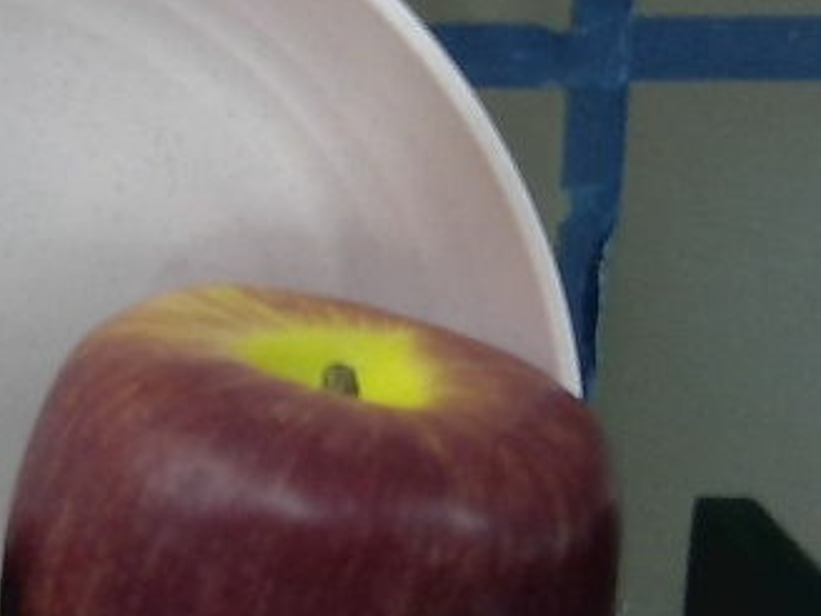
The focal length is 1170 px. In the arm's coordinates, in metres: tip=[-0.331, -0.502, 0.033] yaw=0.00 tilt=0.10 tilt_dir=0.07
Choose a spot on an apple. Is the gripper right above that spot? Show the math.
Apple: at (309, 589)
Spot straight below the gripper: (332, 537)
Gap right in the picture ≈ -0.009 m
Gap up in the picture ≈ 0.016 m (measured in the arm's xy plane; from this camera angle, the point appears below the landing spot)
Picture right, in the arm's axes = (cos(yaw), sin(yaw)) = (cos(0.00), sin(0.00)) = (1.000, 0.000)
Picture up, in the arm's axes = (-sin(yaw), cos(yaw)) = (0.000, 1.000)
Move = gap right × picture right + gap up × picture up = -0.009 × (1.000, 0.000) + 0.016 × (0.000, 1.000) = (-0.009, 0.016) m
New position = tip + move = (-0.331, -0.502) + (-0.009, 0.016) = (-0.340, -0.486) m
Length of the move = √((-0.009)² + 0.016²) = 0.018 m
Lined up (within 0.02 m)? 0.018 < 0.02, so yes
